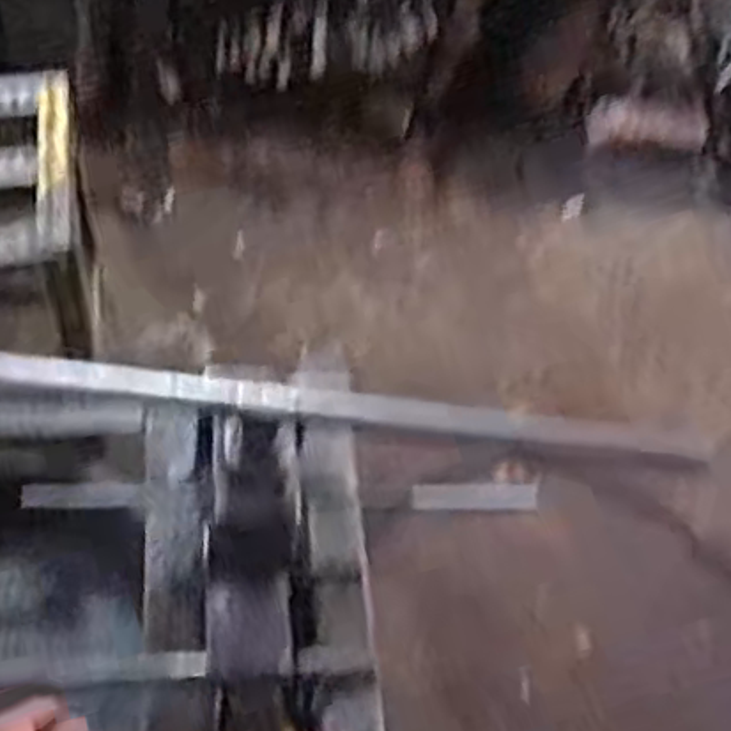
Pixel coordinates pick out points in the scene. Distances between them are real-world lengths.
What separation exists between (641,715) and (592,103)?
3.199ft

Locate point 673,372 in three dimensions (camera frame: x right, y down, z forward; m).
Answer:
(0.479, 0.007, 1.663)

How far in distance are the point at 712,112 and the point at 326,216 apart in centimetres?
69.8

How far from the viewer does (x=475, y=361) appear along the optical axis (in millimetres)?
1727

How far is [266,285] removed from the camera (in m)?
1.680

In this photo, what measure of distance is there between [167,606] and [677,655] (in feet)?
3.284

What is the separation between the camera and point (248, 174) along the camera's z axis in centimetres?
164.6

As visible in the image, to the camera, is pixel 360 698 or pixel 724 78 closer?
pixel 360 698

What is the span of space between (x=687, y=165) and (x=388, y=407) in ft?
4.669

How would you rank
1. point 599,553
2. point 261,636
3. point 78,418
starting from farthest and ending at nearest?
point 599,553, point 78,418, point 261,636

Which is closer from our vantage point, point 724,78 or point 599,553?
point 599,553

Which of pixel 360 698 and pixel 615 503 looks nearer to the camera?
pixel 360 698

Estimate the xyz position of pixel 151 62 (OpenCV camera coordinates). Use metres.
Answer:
(-0.338, -0.478, 1.535)

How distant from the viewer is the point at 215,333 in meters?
1.688

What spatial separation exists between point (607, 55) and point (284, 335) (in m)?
0.717

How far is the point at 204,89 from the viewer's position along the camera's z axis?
1.572 meters

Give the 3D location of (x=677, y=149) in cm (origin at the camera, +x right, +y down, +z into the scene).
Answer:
(53.8, -38.2, 181.8)

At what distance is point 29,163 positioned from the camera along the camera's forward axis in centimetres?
103.5

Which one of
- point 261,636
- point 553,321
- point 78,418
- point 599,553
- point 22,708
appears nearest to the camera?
point 22,708

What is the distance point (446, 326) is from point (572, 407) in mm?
259

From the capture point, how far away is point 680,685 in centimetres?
152.6

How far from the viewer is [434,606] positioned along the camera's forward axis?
1458 mm

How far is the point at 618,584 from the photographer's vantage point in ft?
4.995
